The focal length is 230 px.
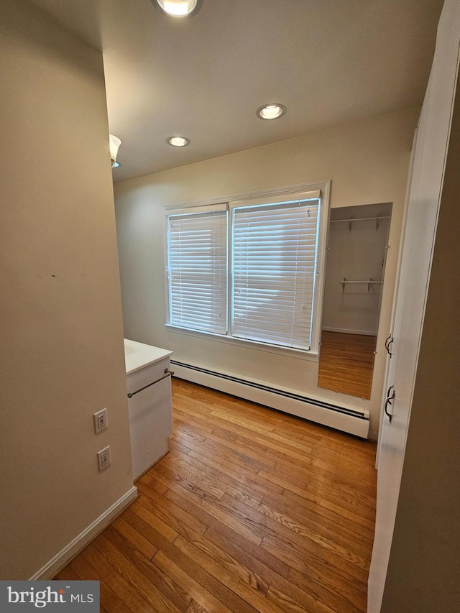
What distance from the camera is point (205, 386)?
281 cm

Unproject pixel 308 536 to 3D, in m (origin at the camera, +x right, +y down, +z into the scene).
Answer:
(0.44, 1.28, 1.29)

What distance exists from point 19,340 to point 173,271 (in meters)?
2.06

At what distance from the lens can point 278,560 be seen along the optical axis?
1180 mm

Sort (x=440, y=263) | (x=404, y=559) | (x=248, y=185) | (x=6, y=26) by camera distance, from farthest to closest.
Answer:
(x=248, y=185), (x=6, y=26), (x=404, y=559), (x=440, y=263)

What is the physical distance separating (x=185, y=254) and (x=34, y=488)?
2.28m

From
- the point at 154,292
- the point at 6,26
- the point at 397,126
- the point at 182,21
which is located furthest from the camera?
the point at 154,292

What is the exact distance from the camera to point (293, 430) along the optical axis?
83.3 inches

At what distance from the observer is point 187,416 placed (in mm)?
2318

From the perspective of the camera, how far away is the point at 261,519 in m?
1.38

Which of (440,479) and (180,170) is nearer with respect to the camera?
(440,479)

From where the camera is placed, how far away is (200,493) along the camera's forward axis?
5.02ft

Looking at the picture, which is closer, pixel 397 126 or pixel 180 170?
pixel 397 126

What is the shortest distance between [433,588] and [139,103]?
247 centimetres

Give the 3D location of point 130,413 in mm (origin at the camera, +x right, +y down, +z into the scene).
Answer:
(-662, 712, 1541)

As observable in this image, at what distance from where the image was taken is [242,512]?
1.41m

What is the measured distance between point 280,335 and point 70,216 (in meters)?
1.88

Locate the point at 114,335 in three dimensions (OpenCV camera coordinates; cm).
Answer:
(-65, 16, 130)

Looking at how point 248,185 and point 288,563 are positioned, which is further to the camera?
point 248,185

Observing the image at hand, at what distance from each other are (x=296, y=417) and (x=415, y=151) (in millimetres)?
2215

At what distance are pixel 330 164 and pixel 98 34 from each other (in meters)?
1.63

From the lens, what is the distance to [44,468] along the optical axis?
3.46 ft

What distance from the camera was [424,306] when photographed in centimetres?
51
